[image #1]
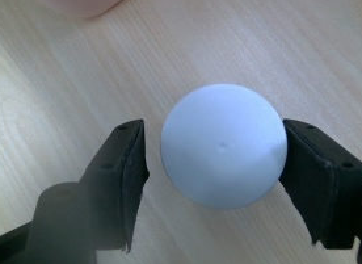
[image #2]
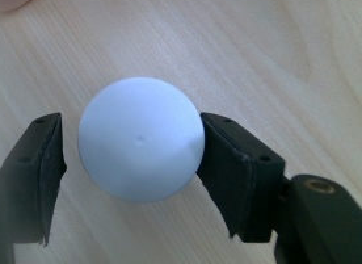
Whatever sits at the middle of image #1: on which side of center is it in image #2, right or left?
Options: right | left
left
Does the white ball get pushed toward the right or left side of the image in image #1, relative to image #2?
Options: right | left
right
